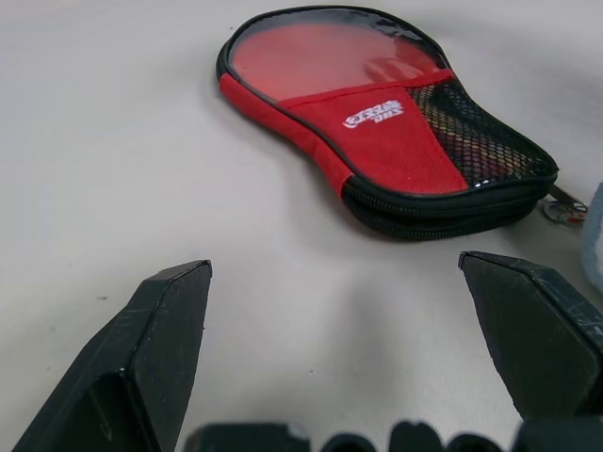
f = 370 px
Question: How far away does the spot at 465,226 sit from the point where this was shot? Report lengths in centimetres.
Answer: It's roughly 16.6 centimetres from the lens.

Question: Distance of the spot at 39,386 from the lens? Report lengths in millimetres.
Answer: Around 120 millimetres.

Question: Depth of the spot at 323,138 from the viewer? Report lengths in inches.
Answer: It's about 7.2 inches away.

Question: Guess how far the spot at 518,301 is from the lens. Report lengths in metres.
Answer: About 0.078 metres from the camera.

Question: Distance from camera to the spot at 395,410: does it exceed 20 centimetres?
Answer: no

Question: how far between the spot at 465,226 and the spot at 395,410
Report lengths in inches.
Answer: Straight line: 3.4 inches.

